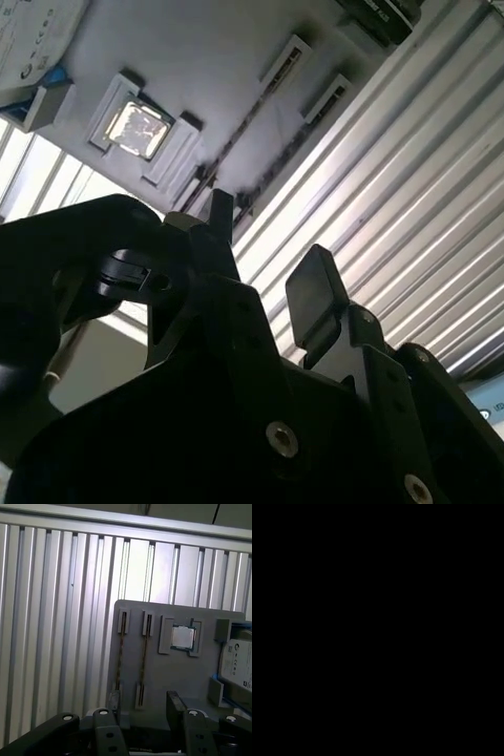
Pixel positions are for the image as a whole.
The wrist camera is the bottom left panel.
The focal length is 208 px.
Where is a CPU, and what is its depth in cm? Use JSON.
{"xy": [181, 636], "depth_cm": 31.1}
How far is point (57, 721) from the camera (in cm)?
9.8
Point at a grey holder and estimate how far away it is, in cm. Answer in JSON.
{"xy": [170, 677], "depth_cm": 32.2}
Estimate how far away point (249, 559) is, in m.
0.328
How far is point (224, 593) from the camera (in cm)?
32.5
